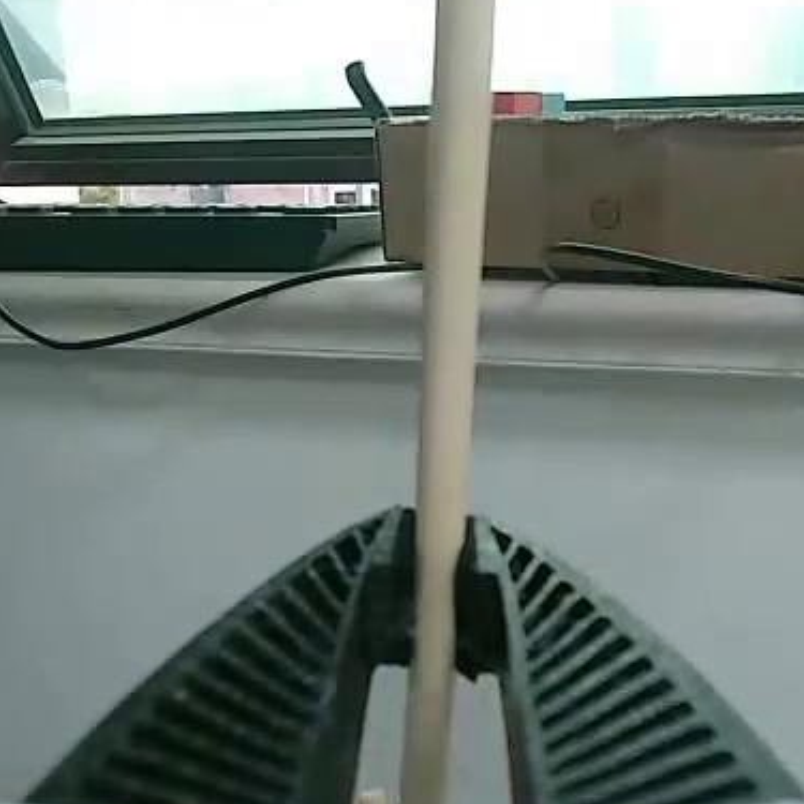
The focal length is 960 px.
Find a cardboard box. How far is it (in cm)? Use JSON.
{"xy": [667, 200], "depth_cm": 31.9}
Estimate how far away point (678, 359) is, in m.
0.33
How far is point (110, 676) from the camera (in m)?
0.46
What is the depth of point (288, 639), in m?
0.10
